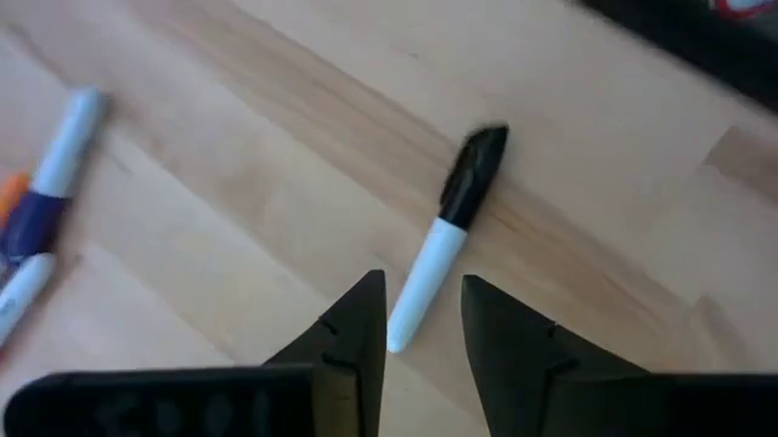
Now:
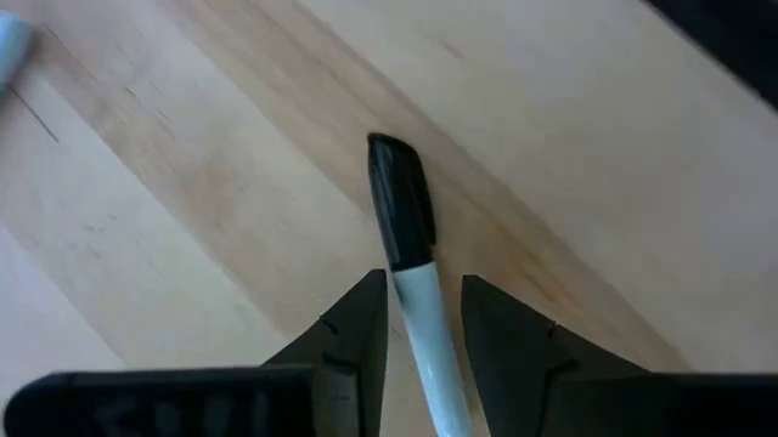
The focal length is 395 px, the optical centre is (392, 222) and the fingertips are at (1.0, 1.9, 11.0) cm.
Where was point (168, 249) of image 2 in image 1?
[223, 242]
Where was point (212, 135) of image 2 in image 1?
[242, 148]
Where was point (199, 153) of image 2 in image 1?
[236, 163]
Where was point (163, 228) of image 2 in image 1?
[217, 226]
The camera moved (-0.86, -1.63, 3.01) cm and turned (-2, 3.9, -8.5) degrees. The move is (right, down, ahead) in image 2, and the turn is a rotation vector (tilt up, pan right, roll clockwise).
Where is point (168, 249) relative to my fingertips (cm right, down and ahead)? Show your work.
Match in image 1: (223, 242)
Lens distortion: small
Without the rotation = (223, 242) rotated by (2, -3.9, 8.5) degrees = (190, 201)
Parallax in y = 201 - 249 = -48 px
Pixels from centre = 201 - 222 = -21 px
Depth = (focal length * move down - pixels from centre * move ahead) / parallax = (395 * (-1.63) - (-21) * 3.01) / (-48) = (-643.85 - (-63.21)) / (-48) = -580.64 / (-48) = 12.1 cm
Right of the camera = (x - centre x) * depth / focal length = (168 - 392) * 12.1 / 395 = -6.9 cm
Down from the camera = (y - centre y) * depth / focal length = (249 - 222) * 12.1 / 395 = 0.8 cm
From the fingertips = (right, down, depth) - fingertips = (-6.9, 0.8, 12.1) - (1.0, 1.9, 11.0) = (-7.9, -1.1, 1.1) cm
Is that point where the fingertips would close? no
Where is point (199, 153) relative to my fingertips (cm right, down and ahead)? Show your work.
Match in image 1: (236, 163)
Lens distortion: small
Without the rotation = (236, 163) rotated by (2, -3.9, 8.5) degrees = (215, 122)
Parallax in y = 122 - 153 = -31 px
Pixels from centre = 122 - 222 = -100 px
Depth = (focal length * move down - pixels from centre * move ahead) / parallax = (395 * (-1.63) - (-100) * 3.01) / (-31) = (-643.85 - (-301)) / (-31) = -342.85 / (-31) = 11.1 cm
Right of the camera = (x - centre x) * depth / focal length = (199 - 392) * 11.1 / 395 = -5.4 cm
Down from the camera = (y - centre y) * depth / focal length = (153 - 222) * 11.1 / 395 = -1.9 cm
From the fingertips = (right, down, depth) - fingertips = (-5.4, -1.9, 11.1) - (1.0, 1.9, 11.0) = (-6.4, -3.8, 0.1) cm
Is that point where the fingertips would close? no
